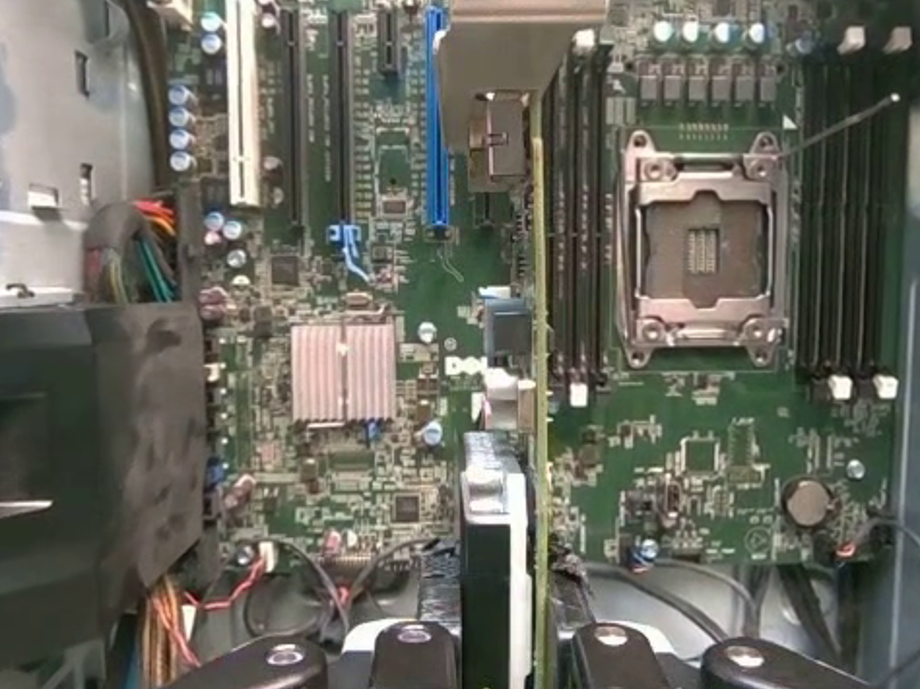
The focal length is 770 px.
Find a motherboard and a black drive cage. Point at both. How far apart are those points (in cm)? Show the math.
Motherboard: at (348, 375), depth ~ 33.2 cm
Black drive cage: at (16, 453), depth ~ 20.5 cm
Gap in the image plane ~ 7.3 cm
Depth gap = 33.2 - 20.5 = 12.7 cm
Distance = sqrt(gap in the image plane**2 + depth gap**2) = sqrt(7.3**2 + 12.7**2) = 14.6 cm
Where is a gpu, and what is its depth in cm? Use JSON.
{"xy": [501, 509], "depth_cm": 12.6}
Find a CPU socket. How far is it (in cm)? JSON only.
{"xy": [697, 247], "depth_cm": 33.4}
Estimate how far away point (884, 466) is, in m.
0.348
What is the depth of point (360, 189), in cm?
33.1
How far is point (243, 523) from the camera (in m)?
0.341
